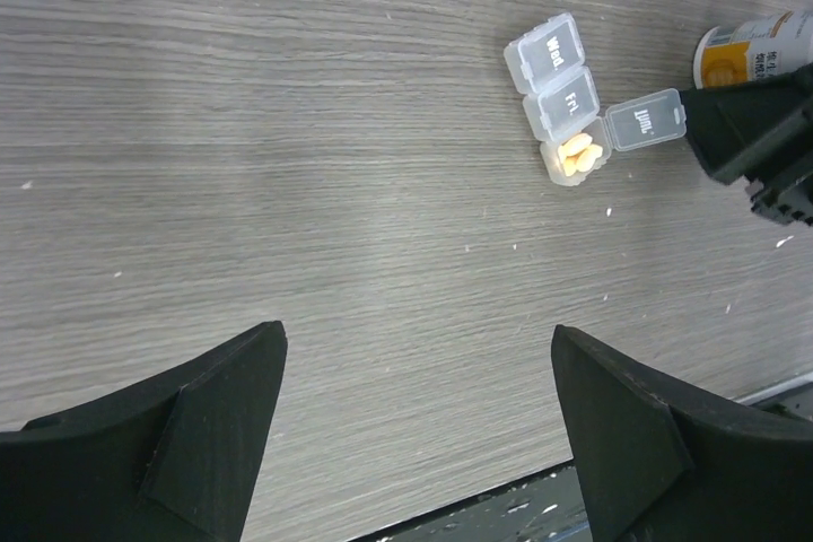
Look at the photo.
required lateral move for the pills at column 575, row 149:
right
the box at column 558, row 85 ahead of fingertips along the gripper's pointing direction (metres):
0.16
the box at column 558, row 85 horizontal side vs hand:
right
